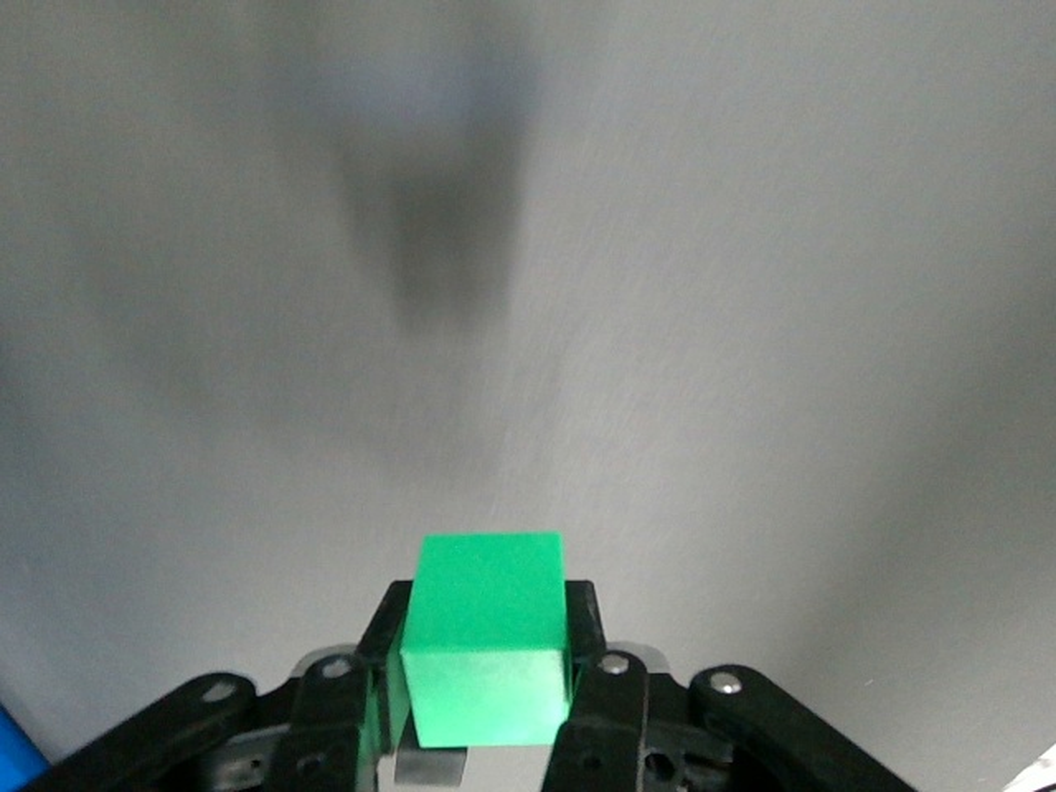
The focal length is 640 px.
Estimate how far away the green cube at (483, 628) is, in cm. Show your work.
Real span ≈ 4.6 cm
Edges: (481, 533), (486, 744)
Apparent span = √((486 - 481)² + (744 - 533)²) = 211 px
Distance = focal length × real span / apparent span = 640 × 4.6 / 211 = 14.0 cm
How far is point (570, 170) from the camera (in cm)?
18.4
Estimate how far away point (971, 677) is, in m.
0.348
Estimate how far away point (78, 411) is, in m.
0.227
